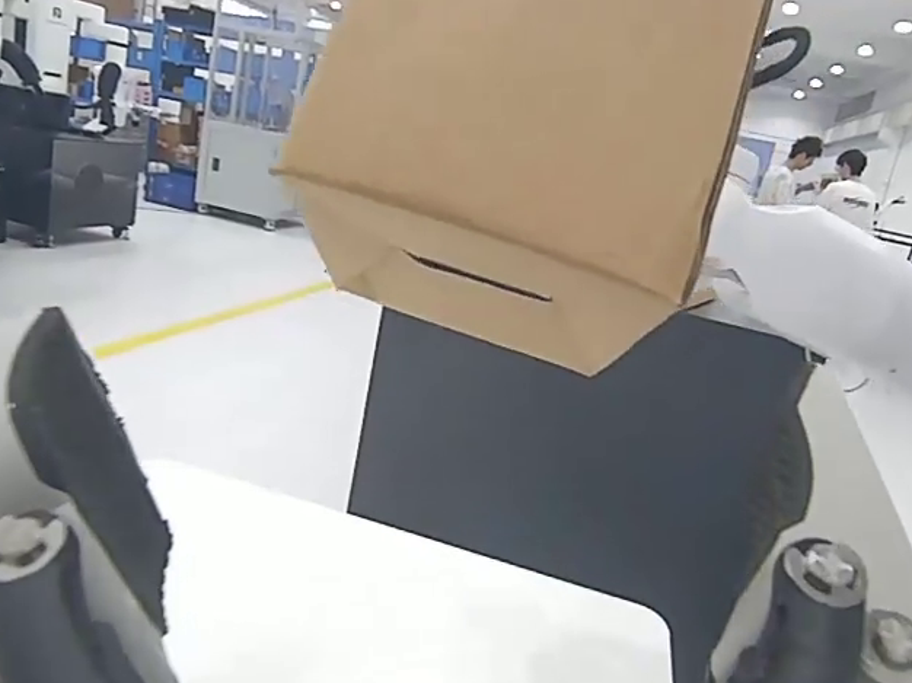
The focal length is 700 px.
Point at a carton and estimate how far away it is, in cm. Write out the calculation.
Location: (539, 112)
Opposite edges: (331, 32), (732, 140)
Apparent size = sqrt((732 - 331)^2 + (140 - 32)^2) = 415 px
Physical size ≈ 7.2 cm
Depth = focal length * physical size / apparent size = 700 * 7.2 / 415 = 12.1 cm
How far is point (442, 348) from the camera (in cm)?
126.4
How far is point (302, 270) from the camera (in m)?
5.05
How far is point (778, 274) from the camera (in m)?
0.43
